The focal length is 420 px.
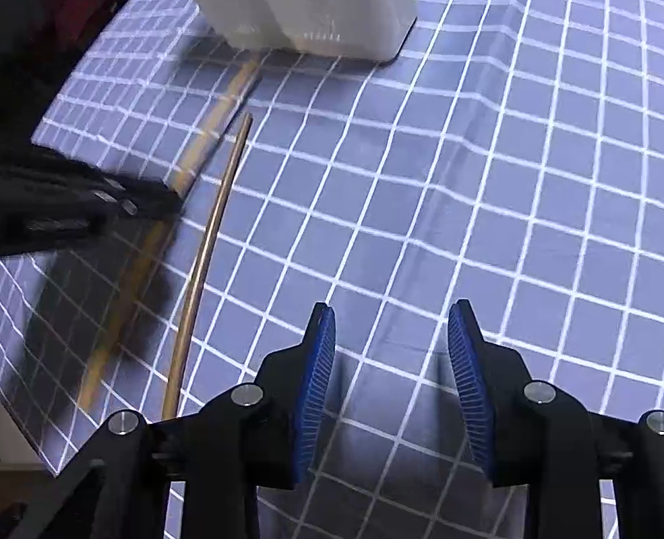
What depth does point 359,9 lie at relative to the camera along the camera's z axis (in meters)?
0.18

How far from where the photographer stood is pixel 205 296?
8.23 inches

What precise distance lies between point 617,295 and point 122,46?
431 mm

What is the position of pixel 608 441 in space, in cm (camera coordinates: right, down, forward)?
(5.4, 3.8, 6.6)

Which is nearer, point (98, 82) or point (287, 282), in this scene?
point (287, 282)

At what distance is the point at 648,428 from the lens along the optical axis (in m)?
0.06

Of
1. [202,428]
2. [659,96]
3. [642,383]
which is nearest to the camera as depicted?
[202,428]

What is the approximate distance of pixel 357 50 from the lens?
213 millimetres

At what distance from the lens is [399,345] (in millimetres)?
173

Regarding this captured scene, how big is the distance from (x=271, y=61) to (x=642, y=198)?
0.23 meters

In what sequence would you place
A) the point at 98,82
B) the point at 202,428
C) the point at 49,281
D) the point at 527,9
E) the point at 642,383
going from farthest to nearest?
the point at 98,82
the point at 49,281
the point at 527,9
the point at 642,383
the point at 202,428

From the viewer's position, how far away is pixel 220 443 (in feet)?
0.24

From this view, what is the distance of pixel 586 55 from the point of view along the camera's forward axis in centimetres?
18.0

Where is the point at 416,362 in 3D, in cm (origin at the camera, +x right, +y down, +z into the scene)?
(3.5, 4.0, 16.9)

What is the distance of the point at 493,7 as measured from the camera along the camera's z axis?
206mm

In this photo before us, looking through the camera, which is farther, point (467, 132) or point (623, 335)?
point (467, 132)

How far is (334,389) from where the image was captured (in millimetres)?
177

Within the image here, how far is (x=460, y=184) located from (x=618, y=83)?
113mm

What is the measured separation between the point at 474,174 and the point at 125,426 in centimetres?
17.3

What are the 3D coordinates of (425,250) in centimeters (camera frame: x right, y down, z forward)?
(4.1, -0.8, 18.1)

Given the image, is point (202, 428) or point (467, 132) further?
point (467, 132)

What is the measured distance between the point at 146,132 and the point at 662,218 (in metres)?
0.32

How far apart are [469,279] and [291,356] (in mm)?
100
